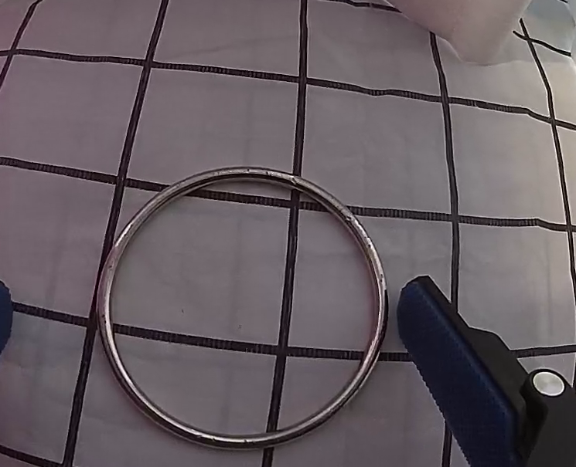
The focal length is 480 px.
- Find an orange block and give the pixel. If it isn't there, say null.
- null
